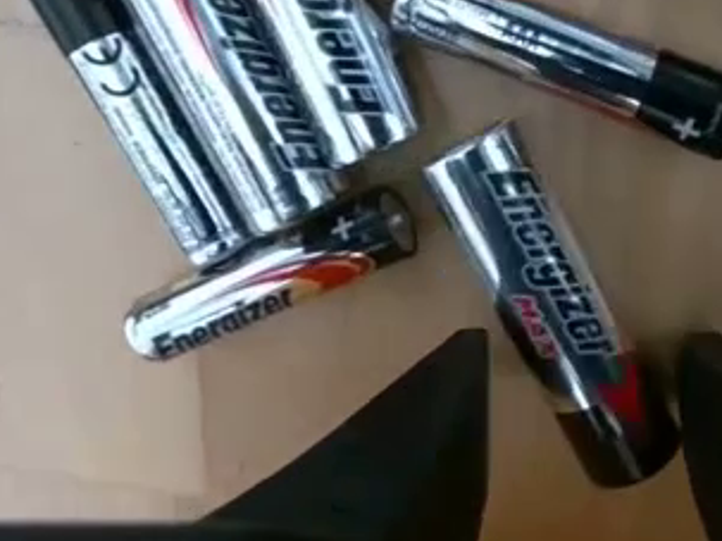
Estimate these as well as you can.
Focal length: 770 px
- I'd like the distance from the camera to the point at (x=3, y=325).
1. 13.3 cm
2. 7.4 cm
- 1. 13.3 cm
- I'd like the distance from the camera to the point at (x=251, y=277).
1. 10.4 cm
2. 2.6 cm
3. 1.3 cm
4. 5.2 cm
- 1. 10.4 cm
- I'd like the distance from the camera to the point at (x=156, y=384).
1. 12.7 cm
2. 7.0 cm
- 1. 12.7 cm
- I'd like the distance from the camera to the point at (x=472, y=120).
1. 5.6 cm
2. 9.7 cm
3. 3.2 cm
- 2. 9.7 cm
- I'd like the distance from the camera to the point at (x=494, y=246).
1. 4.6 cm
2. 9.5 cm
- 2. 9.5 cm
